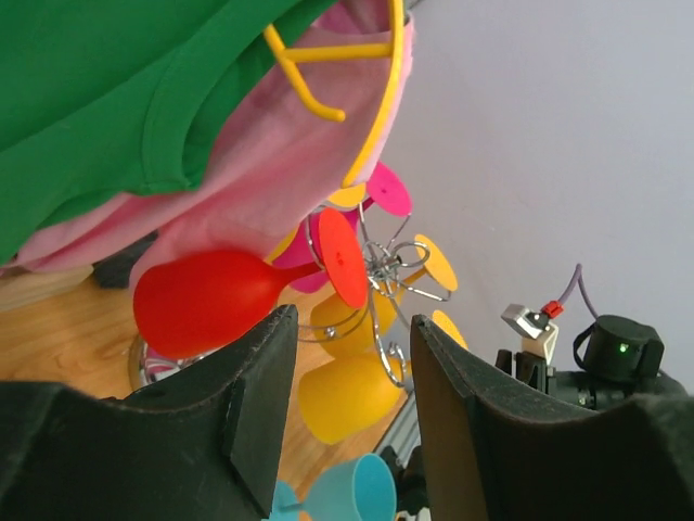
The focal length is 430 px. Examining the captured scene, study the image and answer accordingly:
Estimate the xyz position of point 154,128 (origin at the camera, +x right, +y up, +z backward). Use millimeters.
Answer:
(-113, 77, -238)

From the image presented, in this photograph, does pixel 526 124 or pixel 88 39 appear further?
pixel 526 124

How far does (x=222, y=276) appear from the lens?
31.2cm

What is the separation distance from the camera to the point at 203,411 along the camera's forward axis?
61mm

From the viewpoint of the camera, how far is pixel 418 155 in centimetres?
88.0

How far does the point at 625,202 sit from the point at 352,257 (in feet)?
2.11

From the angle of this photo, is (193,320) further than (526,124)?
No

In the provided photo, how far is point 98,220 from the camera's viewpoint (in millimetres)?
318

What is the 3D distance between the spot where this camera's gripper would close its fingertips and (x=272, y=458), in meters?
0.05

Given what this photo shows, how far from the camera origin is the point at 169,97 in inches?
9.01

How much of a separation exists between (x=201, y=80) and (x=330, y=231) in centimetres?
12.1

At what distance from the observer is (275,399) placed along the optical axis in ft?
0.38

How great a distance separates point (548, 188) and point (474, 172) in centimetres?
14.0

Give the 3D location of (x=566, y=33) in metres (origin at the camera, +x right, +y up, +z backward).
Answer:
(0.367, 0.398, -0.720)

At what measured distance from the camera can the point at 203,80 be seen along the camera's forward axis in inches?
8.86

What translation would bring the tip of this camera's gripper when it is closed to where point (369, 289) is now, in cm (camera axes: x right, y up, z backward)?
(1.4, -0.3, -22.1)

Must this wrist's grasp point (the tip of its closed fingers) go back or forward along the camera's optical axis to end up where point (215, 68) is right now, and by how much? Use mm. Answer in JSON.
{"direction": "forward", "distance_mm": 72}

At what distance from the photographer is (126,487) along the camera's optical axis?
0.05 meters

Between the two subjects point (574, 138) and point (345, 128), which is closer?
point (345, 128)

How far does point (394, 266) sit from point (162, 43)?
24.4 centimetres

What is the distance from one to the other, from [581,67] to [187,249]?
28.56 inches

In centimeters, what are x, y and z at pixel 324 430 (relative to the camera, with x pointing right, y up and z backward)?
(-2.9, -16.8, -42.9)

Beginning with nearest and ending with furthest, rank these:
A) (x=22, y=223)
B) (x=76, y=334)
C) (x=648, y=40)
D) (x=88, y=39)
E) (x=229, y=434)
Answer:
(x=229, y=434), (x=88, y=39), (x=22, y=223), (x=76, y=334), (x=648, y=40)

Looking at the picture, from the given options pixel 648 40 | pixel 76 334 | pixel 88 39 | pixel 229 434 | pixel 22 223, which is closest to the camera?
pixel 229 434

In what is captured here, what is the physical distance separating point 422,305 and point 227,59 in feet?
2.58

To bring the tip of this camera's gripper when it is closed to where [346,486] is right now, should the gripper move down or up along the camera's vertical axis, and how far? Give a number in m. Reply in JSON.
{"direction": "down", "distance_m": 0.229}

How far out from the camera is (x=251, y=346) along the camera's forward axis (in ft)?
0.34
